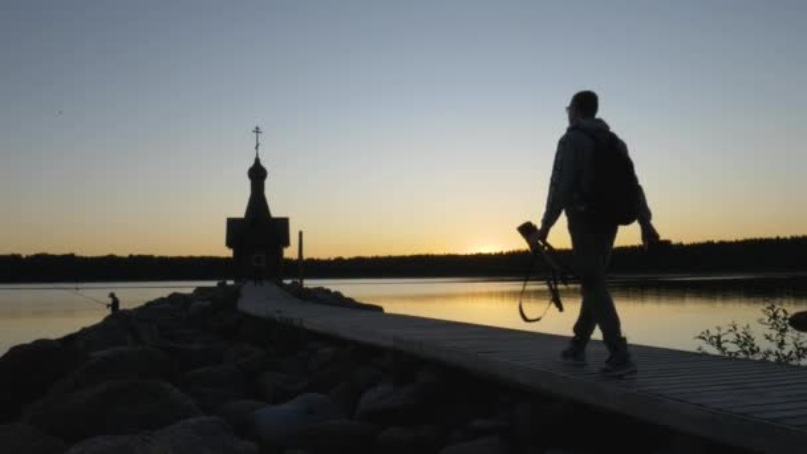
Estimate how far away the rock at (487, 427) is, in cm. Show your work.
Endpoints: (466, 427), (509, 425)
Actual size ≈ 39.0 cm
Size in the image = √((509 - 466)² + (427 - 425)²) = 43 px
Focal length ≈ 760 px
Distance from the camera = focal length · actual size / size in the image = 760 · 39.0 / 43 = 689.3 cm
